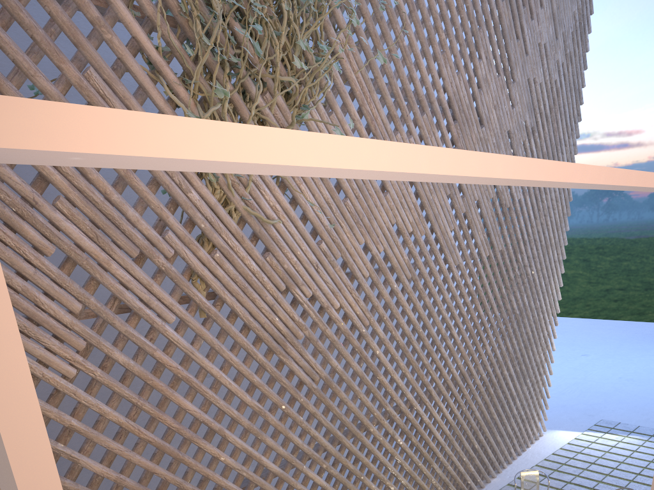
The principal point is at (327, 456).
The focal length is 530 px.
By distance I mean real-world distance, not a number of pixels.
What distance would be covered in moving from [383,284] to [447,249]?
55 centimetres

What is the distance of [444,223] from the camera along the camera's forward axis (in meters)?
2.82

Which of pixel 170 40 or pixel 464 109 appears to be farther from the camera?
pixel 464 109

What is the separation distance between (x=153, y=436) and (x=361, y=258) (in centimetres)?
126

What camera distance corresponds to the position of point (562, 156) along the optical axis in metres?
4.00

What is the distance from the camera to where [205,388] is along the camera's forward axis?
180 cm

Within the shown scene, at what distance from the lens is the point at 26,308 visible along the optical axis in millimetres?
1319

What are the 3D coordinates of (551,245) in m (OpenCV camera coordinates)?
(1.80, -1.69, 4.20)

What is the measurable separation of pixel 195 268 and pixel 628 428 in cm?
476

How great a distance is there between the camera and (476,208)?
3060 mm

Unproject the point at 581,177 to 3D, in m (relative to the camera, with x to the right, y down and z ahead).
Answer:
(0.11, -0.13, 0.24)

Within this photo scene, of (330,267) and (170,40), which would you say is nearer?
(170,40)

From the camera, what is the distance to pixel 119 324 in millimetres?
1517

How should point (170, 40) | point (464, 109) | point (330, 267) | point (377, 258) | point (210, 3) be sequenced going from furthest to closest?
point (464, 109)
point (377, 258)
point (330, 267)
point (210, 3)
point (170, 40)

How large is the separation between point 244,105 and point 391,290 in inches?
46.8

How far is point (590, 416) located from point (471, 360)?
2576 mm

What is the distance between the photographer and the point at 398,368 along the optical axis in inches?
113

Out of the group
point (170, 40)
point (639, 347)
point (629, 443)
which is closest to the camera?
point (170, 40)

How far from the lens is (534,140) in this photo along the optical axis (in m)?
3.54

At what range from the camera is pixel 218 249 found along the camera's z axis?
175 cm

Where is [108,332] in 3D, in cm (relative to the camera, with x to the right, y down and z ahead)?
(-122, -69, 295)

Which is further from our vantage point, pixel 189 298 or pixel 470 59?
pixel 470 59

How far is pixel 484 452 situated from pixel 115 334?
109 inches
